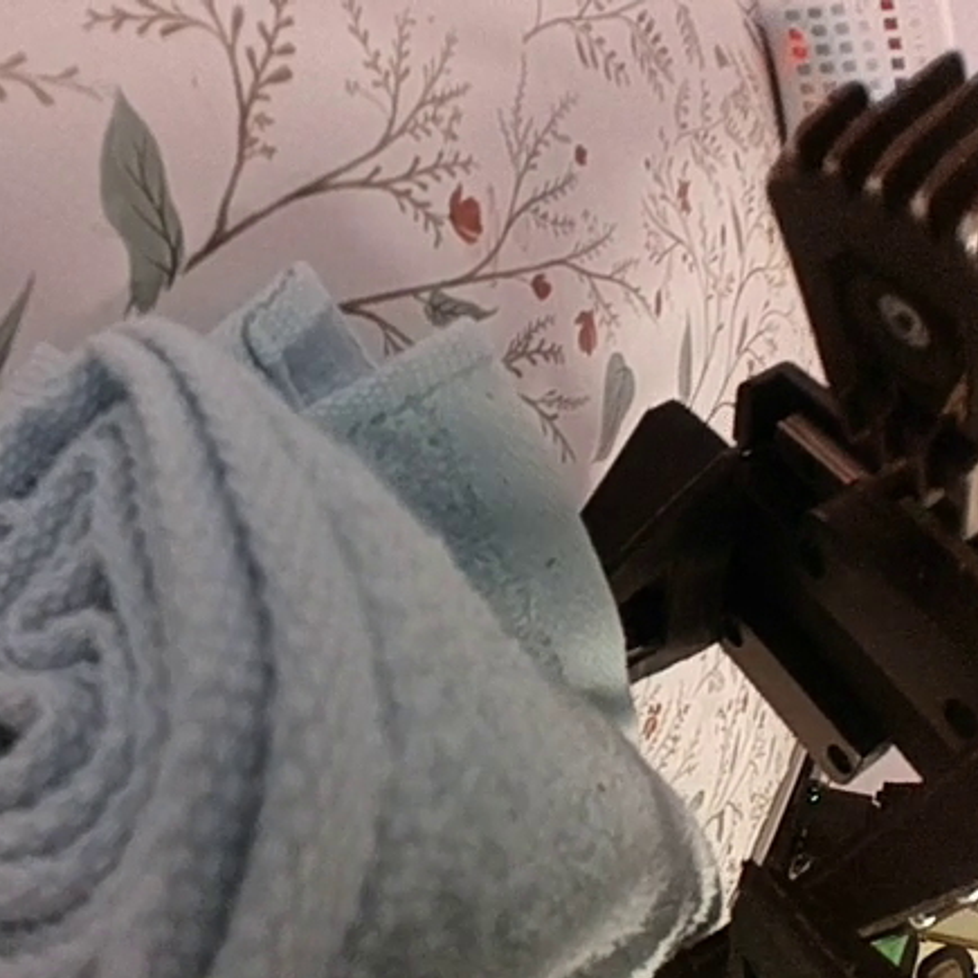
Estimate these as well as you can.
What planar move lines the claw up with the towel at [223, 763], no forward motion? Use meters. left 0.018 m / up 0.042 m
Compute the depth of the towel in camera coordinates. Use meters. 0.062 m
